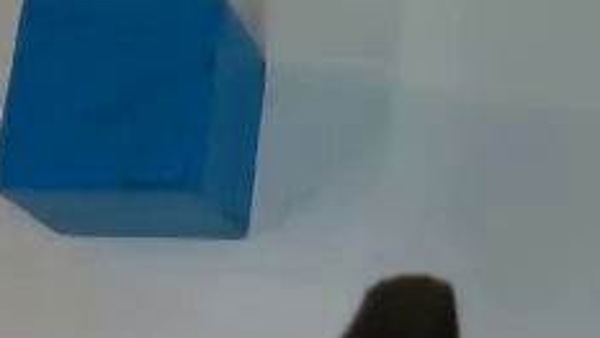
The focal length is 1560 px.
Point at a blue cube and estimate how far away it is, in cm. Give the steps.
Position in the image: (135, 91)
Endpoints: (2, 111), (260, 117)
Apparent span = √((260 - 2)² + (117 - 111)²) = 258 px
Physical span ≈ 6.4 cm
Distance = focal length · physical span / apparent span = 1560 · 6.4 / 258 = 38.7 cm
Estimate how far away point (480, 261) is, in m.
0.396
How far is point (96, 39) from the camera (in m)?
0.372
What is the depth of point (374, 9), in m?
0.425
